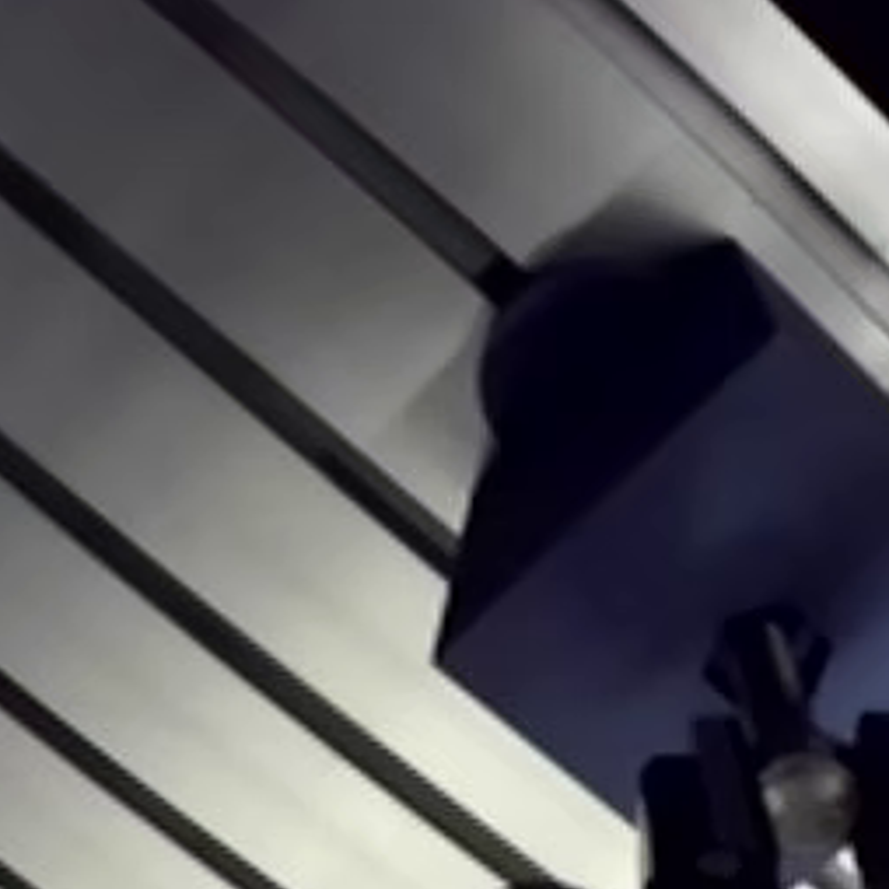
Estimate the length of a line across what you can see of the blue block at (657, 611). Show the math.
Real size ≈ 7.6 cm
Edge pixels: (530, 739), (879, 390)
Apparent size = √((879 - 530)² + (739 - 390)²) = 494 px
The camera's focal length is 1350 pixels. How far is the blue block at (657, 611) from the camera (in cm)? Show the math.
Distance from the camera = focal length × real size / apparent size = 1350 × 7.6 / 494 = 20.8 cm
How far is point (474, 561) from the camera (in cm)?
22.9
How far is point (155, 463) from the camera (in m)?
0.270
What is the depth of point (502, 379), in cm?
24.7
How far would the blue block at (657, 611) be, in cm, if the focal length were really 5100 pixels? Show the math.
Distance from the camera = focal length × real size / apparent size = 5100 × 7.6 / 494 = 78.5 cm
